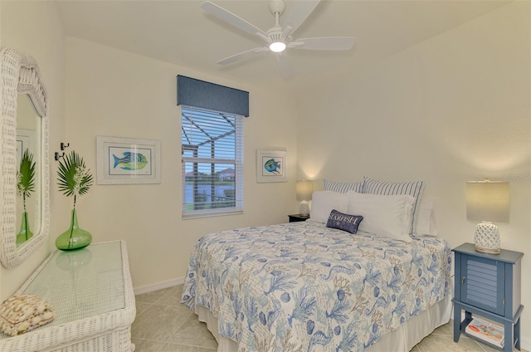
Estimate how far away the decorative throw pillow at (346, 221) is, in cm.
251.2
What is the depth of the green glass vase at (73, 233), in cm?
182.1
